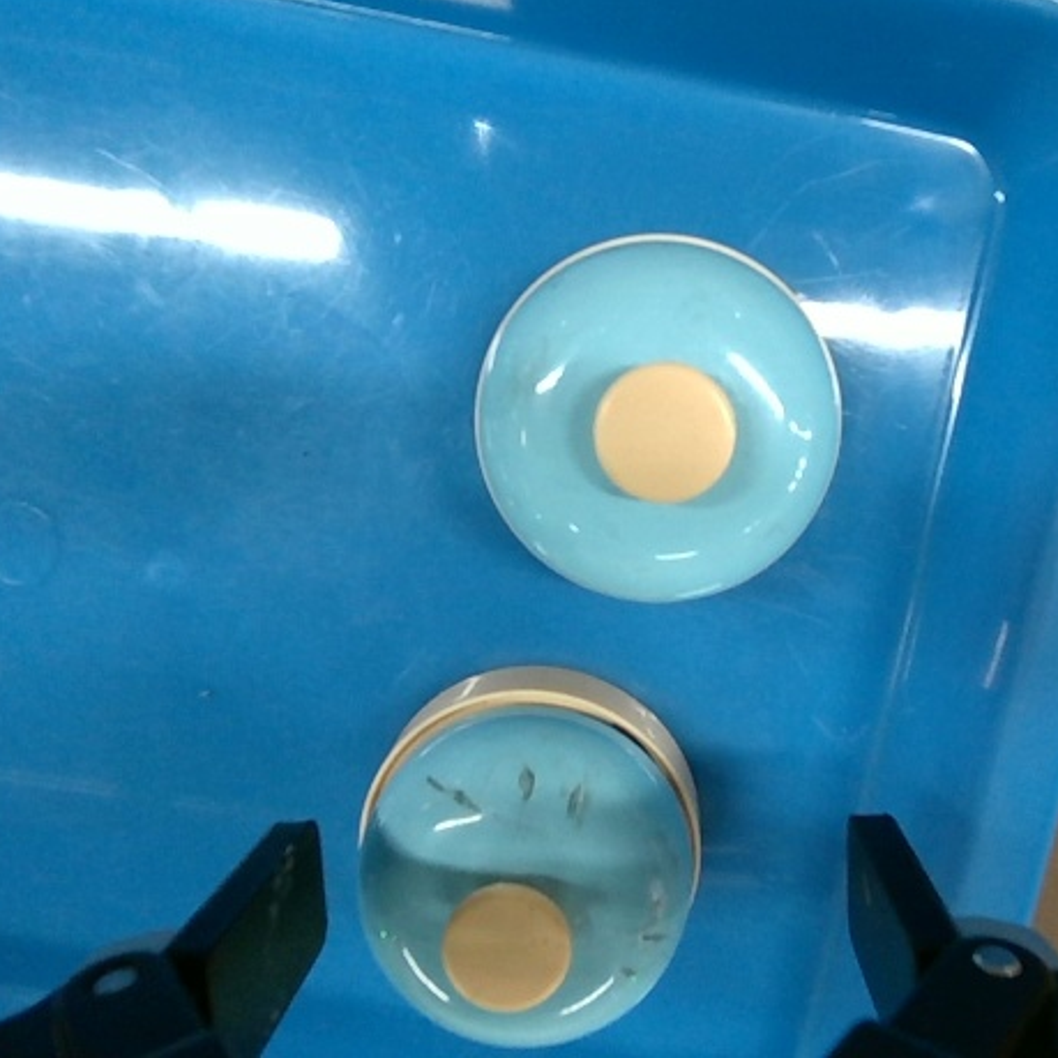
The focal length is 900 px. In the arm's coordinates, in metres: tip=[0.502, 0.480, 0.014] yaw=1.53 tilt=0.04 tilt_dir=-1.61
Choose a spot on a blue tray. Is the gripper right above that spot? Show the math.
Blue tray: pixel (236, 199)
Where the gripper would land: (585, 833)
Gap right in the picture ~ -0.064 m
Gap up in the picture ~ 0.116 m
Picture right, in the arm's axes = (cos(yaw), sin(yaw)) = (cos(1.53), sin(1.53)) = (0.041, 0.999)
Picture up, in the arm's axes = (-sin(yaw), cos(yaw)) = (-0.999, 0.041)
Move = gap right * picture right + gap up * picture up = -0.064 * (0.041, 0.999) + 0.116 * (-0.999, 0.041) = (-0.119, -0.059) m
Target = tip + move = (0.502, 0.480) + (-0.119, -0.059) = (0.383, 0.421) m
Length of the move = sqrt((-0.119)**2 + (-0.059)**2) = 0.133 m
Lined up (within 0.02 m)? 0.133 >= 0.02, so no
